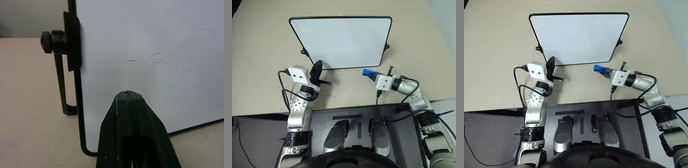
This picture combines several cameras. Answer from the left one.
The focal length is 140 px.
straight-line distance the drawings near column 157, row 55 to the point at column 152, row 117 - 60 mm.
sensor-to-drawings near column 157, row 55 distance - 109 mm.
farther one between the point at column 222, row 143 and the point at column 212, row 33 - The point at column 222, row 143.
